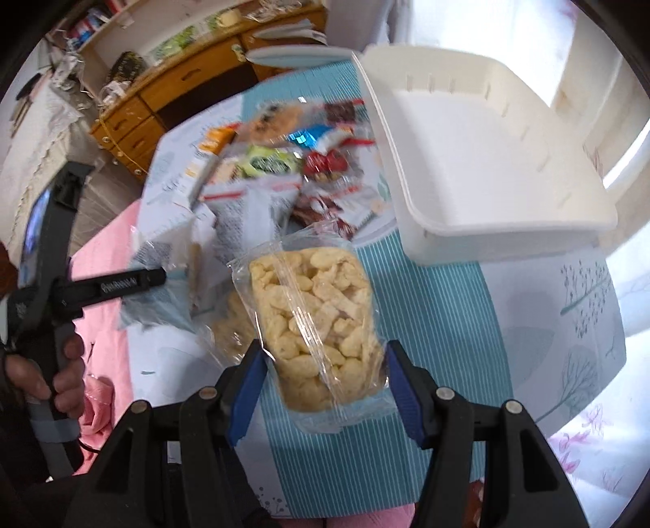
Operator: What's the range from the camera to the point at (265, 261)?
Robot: roughly 4.8 in
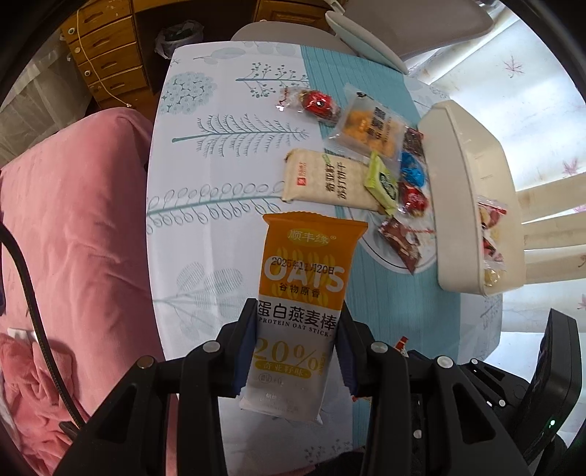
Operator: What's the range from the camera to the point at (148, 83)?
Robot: roughly 28.5 in
